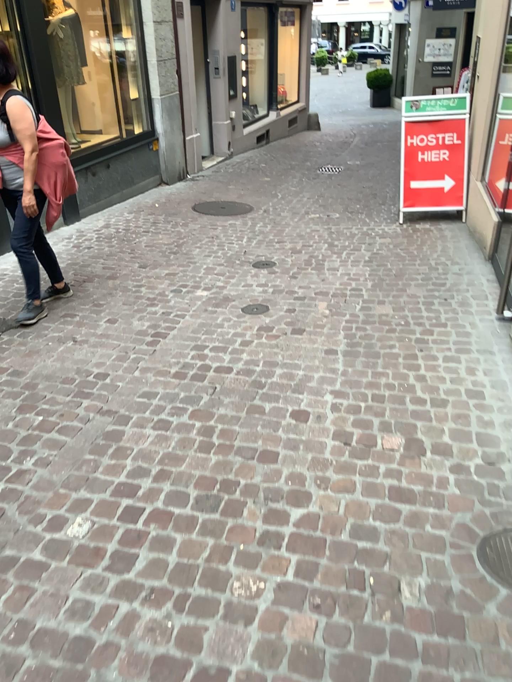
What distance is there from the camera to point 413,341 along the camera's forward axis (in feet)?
10.7

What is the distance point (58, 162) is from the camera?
11.4ft

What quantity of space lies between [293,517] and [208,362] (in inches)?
49.6

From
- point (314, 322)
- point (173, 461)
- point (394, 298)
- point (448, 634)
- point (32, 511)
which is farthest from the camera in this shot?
point (394, 298)

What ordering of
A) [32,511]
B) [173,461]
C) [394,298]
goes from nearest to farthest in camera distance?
[32,511]
[173,461]
[394,298]

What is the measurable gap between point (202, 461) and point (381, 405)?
2.96 feet

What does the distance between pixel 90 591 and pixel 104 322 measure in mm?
2126

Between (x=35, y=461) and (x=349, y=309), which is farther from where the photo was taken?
(x=349, y=309)

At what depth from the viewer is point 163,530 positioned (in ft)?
6.58

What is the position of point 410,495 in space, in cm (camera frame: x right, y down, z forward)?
(59, 61, 213)

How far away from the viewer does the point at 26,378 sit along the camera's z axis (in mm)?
3002

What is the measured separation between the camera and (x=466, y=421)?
2.55m

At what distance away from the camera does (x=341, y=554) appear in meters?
1.89

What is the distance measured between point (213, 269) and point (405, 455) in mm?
2586

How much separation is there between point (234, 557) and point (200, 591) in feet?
0.57

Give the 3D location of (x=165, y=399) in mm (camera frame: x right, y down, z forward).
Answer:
(-442, 326, 2803)

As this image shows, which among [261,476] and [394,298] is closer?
[261,476]

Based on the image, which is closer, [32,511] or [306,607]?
[306,607]

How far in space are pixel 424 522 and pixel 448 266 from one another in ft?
8.87

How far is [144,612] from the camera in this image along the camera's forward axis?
169 cm

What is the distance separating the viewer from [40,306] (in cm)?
384

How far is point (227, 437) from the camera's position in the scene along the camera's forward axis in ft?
8.25

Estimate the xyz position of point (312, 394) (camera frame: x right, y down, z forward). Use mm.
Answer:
(283, 301, 2809)
